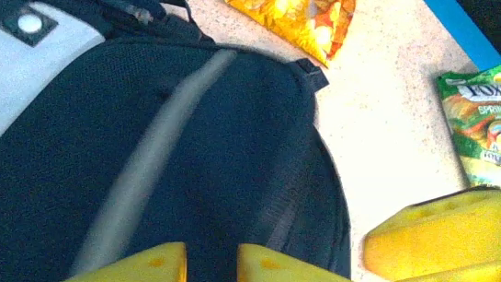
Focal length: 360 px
* **the backpack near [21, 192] side-to-side offset from the fingertips (inches):** left 3.8
* **fingertip advance needed to reach the backpack (inches):** 3.1
